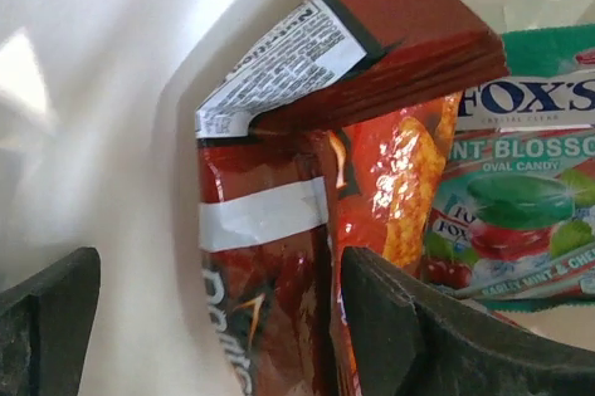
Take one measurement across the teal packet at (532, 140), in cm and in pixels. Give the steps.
Physical size ≈ 15.1 cm
Edges: (532, 30), (532, 309)
Size in the image = 309 - 30 = 279 px
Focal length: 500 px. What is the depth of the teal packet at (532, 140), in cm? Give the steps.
Distance = focal length * physical size / size in the image = 500 * 15.1 / 279 = 27.1 cm
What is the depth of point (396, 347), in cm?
9.9
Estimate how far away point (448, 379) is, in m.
0.076
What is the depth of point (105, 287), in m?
0.160
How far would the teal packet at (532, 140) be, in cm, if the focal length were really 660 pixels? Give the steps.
Distance = focal length * physical size / size in the image = 660 * 15.1 / 279 = 35.7 cm
